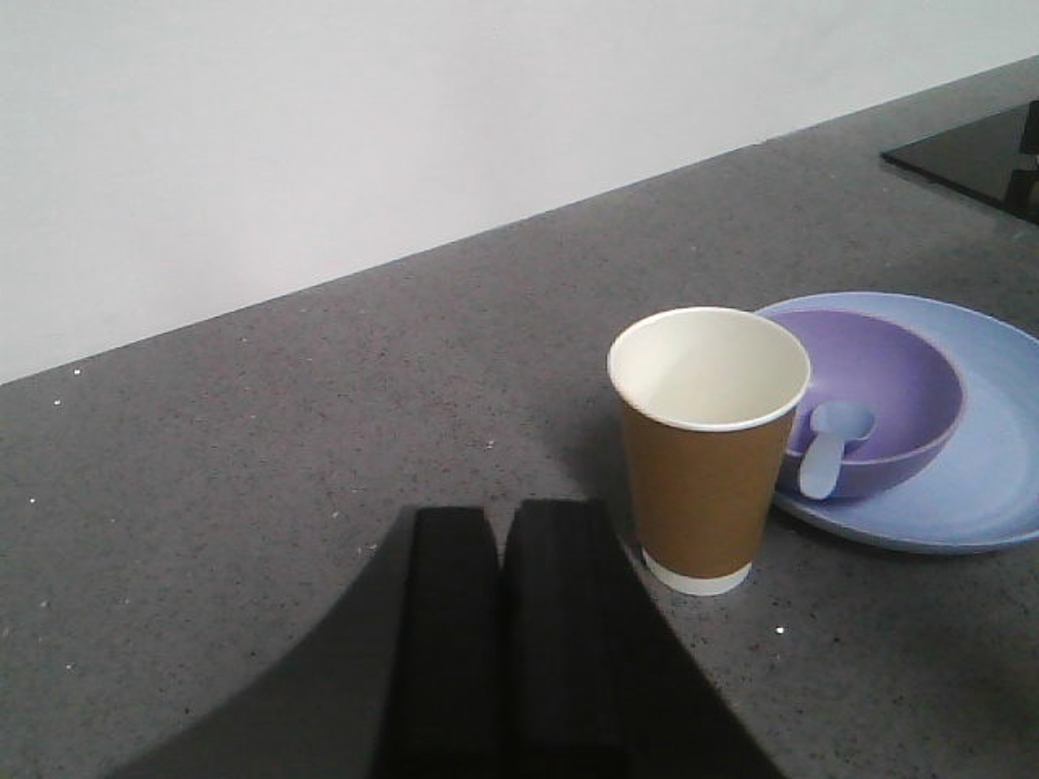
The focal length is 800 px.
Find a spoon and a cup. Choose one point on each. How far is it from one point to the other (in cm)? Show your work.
Spoon: at (823, 455), depth ~ 39.0 cm
Cup: at (708, 380), depth ~ 40.8 cm
Gap in the image plane ~ 6.2 cm
Depth gap = 40.8 - 39.0 = 1.8 cm
Total distance = sqrt(gap in the image plane**2 + depth gap**2) = sqrt(6.2**2 + 1.8**2) = 6.5 cm
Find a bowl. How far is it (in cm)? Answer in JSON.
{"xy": [870, 361], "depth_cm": 49.5}
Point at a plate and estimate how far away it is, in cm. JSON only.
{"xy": [971, 502], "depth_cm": 43.6}
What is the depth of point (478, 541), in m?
0.11
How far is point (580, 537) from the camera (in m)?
0.10
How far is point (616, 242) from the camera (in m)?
0.72
